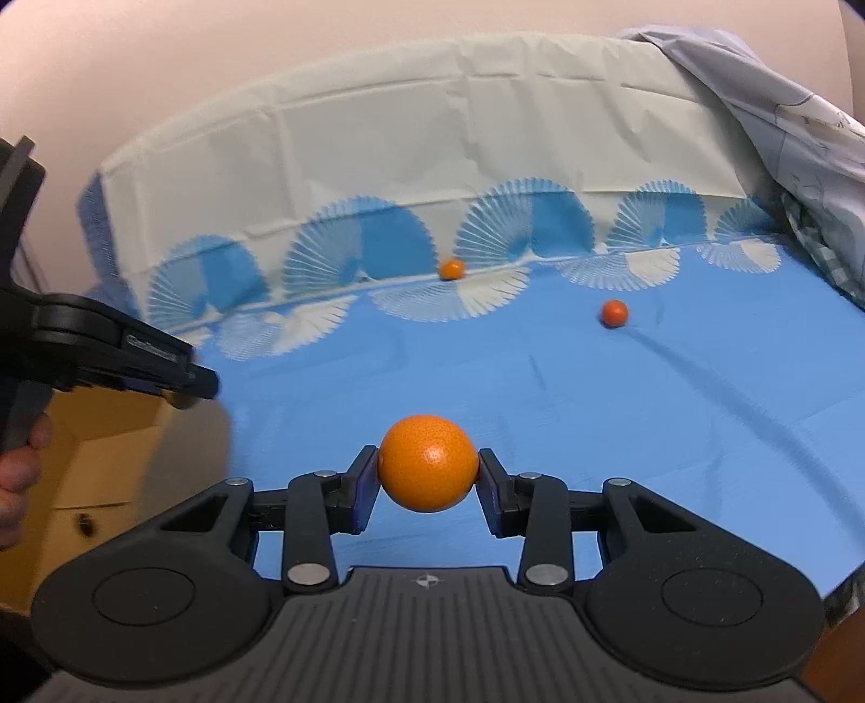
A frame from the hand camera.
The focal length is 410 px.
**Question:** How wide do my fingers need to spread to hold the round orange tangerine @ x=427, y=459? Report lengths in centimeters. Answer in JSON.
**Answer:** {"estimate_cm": 3.0}

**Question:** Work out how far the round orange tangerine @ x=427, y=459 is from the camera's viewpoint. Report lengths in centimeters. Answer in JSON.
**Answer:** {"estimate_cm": 11.4}

